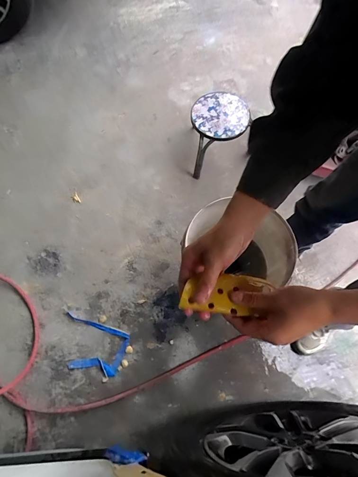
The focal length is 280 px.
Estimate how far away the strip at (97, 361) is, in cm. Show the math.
Endpoints: (66, 315), (130, 338)
Real size ≈ 23.8 cm
Size in pixels = √((130 − 66)² + (338 − 315)²) = 68 px
Depth = focal length × real size ÷ size in pixels = 280 × 23.8 ÷ 68 = 98.0 cm
